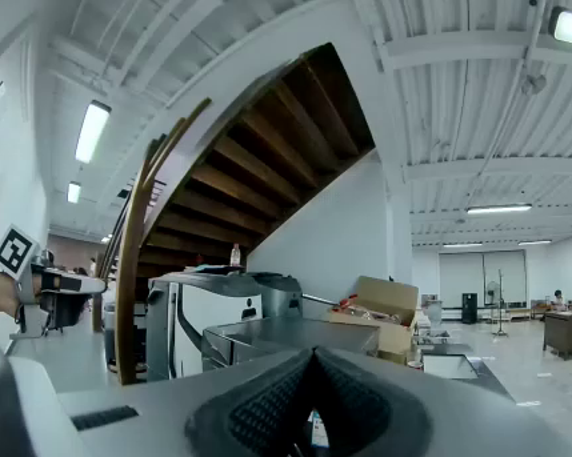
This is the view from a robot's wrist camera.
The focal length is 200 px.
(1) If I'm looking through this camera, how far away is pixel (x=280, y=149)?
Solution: Approximately 1.57 meters.
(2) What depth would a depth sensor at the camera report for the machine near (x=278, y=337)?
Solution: Approximately 0.67 meters.
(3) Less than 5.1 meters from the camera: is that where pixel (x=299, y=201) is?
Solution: Yep.
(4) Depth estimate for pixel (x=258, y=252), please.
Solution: Approximately 2.42 meters.
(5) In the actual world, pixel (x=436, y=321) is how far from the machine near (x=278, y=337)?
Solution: Approximately 5.28 meters.
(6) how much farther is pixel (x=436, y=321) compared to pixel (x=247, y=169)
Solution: Approximately 2.25 meters.
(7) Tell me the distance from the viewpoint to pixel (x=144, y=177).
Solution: Approximately 1.75 meters.
